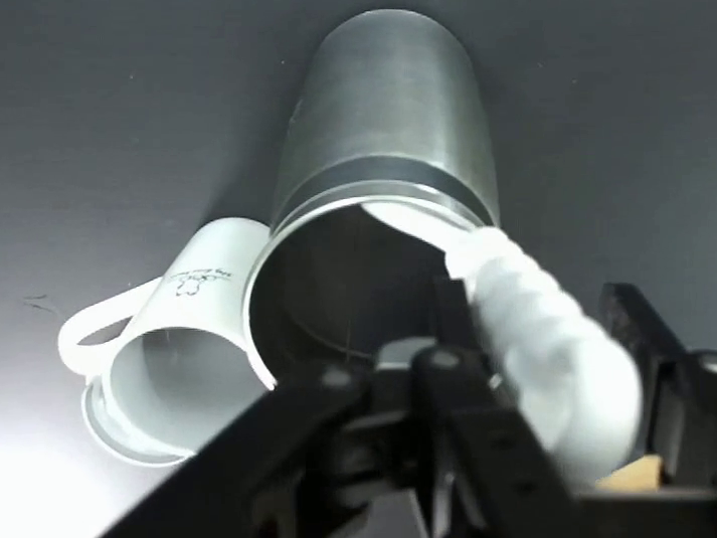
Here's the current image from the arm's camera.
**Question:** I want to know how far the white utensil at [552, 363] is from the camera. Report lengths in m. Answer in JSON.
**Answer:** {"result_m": 0.137}

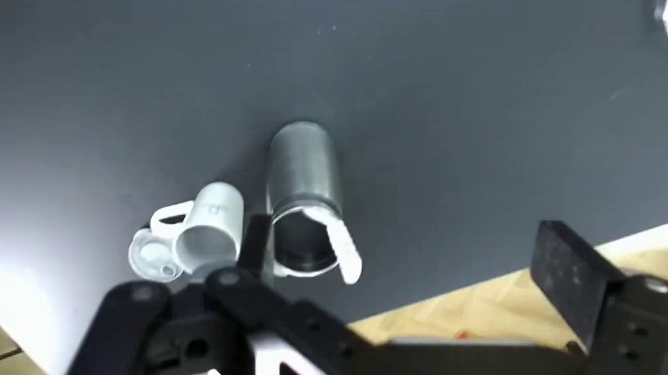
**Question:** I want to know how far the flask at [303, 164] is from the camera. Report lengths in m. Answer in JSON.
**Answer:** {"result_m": 0.560}

